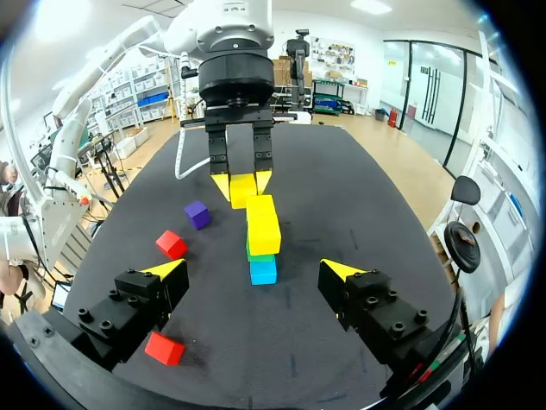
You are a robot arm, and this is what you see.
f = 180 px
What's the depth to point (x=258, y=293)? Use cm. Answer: 21 cm
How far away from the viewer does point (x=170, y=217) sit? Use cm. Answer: 30 cm
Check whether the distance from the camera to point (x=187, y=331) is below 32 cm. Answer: Yes
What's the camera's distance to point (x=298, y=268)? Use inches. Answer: 9 in
